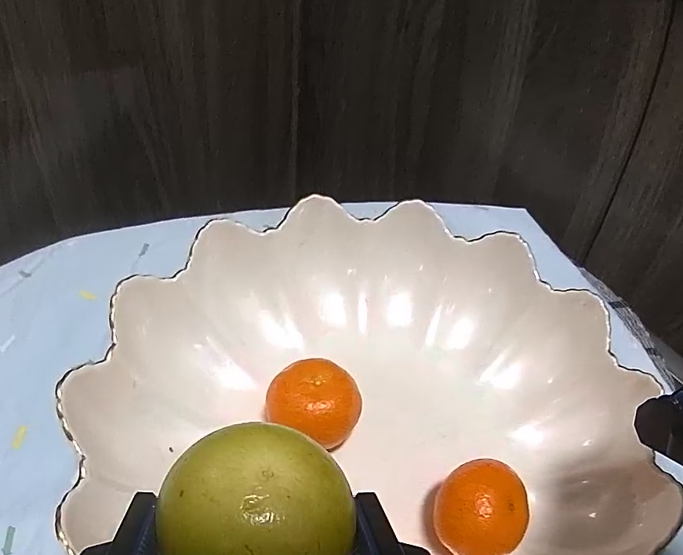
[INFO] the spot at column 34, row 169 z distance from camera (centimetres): 35.3
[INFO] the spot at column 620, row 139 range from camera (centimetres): 36.8
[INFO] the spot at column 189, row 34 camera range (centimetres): 42.1
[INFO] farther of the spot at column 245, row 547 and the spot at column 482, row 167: spot at column 482, row 167
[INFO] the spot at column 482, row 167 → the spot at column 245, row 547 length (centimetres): 47.0
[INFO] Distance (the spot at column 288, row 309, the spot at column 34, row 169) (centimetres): 27.3
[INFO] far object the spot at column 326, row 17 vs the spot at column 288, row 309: spot at column 326, row 17
